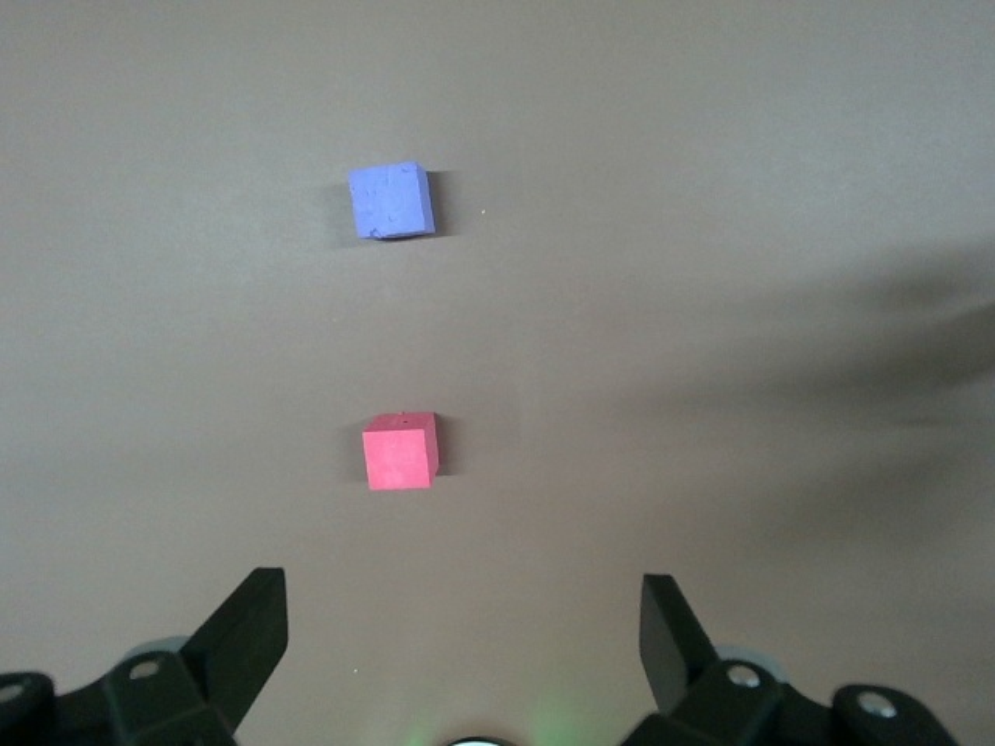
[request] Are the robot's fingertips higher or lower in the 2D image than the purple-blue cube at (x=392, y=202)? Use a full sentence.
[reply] The robot's fingertips are lower in the 2D image.
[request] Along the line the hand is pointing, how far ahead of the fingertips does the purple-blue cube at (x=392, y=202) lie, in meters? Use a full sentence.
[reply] Along where the gripper points, the separation between its tips and the purple-blue cube at (x=392, y=202) is 0.38 m.
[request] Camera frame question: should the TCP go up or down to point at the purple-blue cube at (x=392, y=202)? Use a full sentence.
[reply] For the jaws to point directly at the purple-blue cube at (x=392, y=202), the camera frame direction is up.
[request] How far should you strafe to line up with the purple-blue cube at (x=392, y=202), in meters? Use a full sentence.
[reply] Measured left/right from the fingertips, the purple-blue cube at (x=392, y=202) sits 0.09 m to the left.
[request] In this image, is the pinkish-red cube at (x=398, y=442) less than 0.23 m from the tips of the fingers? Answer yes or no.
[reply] No
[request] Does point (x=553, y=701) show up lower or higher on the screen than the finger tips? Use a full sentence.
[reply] Point (x=553, y=701) is lower in the image.
